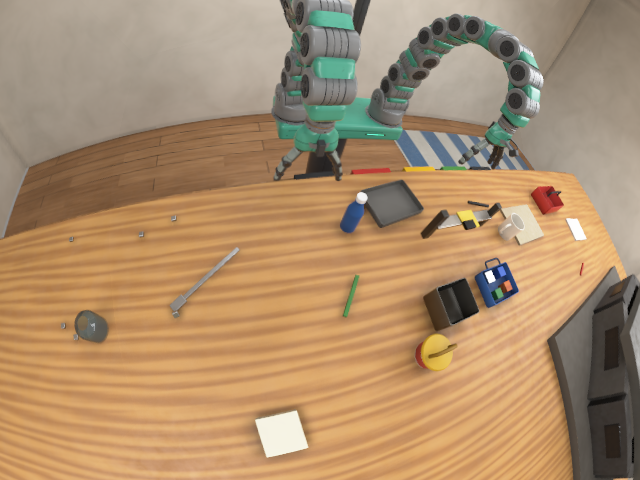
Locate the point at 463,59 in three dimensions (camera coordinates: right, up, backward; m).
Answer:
(1.544, 1.942, -2.136)

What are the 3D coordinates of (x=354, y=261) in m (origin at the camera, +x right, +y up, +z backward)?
(0.111, -0.069, -0.856)

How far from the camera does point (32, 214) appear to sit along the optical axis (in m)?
1.36

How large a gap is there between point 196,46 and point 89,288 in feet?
6.10

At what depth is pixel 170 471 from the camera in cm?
44.4

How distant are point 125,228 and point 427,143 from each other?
2728 mm

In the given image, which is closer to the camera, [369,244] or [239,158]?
[369,244]

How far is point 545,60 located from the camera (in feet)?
6.92

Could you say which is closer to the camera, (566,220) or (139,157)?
(566,220)

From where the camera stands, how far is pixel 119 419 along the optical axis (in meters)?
0.48

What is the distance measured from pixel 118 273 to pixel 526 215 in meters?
1.85

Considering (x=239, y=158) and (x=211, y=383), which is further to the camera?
(x=239, y=158)

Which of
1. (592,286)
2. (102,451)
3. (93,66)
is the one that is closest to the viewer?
(102,451)

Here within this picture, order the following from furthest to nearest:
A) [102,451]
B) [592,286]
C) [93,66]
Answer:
1. [93,66]
2. [592,286]
3. [102,451]

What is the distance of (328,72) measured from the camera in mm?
375

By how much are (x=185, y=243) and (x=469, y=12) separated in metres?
2.97

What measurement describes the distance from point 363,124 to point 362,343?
86.5cm

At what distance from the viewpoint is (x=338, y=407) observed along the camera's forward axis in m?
0.63

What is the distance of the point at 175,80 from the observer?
1698 millimetres

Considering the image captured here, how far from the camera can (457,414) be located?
2.134 ft

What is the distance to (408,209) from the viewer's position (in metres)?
1.01

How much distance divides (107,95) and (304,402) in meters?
2.55

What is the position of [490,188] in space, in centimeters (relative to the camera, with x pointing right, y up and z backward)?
(90.9, 27.4, -121.2)
